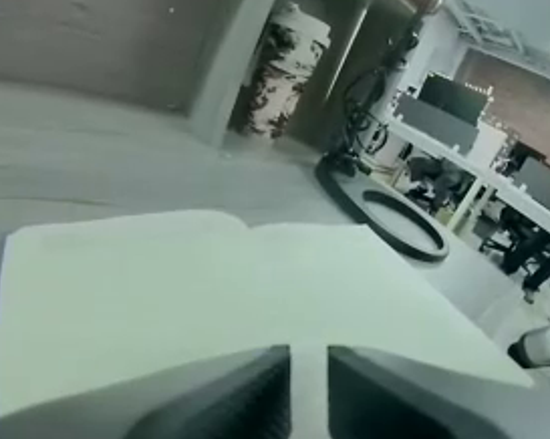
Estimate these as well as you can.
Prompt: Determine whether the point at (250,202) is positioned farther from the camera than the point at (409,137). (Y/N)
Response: N.

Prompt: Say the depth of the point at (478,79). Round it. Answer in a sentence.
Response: The distance from the camera to the point at (478,79) is 4.3 m.

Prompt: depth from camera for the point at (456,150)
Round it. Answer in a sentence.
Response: From the viewpoint of this photo, the point at (456,150) is 2.1 m away.

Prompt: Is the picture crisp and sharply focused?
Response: No, it looks rather soft and blurry, with a slight greenish tint.

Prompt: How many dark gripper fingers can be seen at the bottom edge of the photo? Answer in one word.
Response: Two

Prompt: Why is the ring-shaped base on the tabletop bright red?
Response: It isn't red; it's black.

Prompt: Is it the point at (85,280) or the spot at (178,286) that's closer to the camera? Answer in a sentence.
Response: Between the point at (85,280) and the spot at (178,286), the one that comes first in depth is the point at (85,280).

